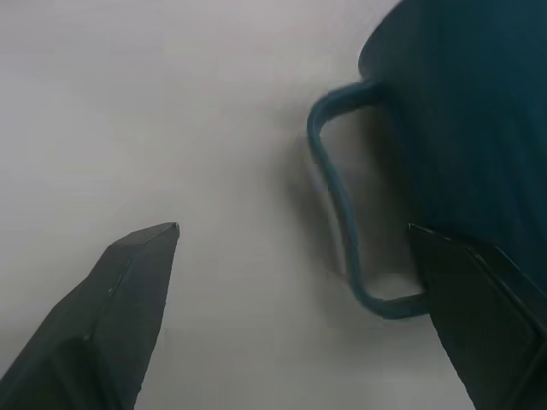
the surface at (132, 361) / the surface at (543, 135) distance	0.097 meters
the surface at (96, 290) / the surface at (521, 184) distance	0.091 meters
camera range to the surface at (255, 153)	0.126 meters
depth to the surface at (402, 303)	0.095 meters
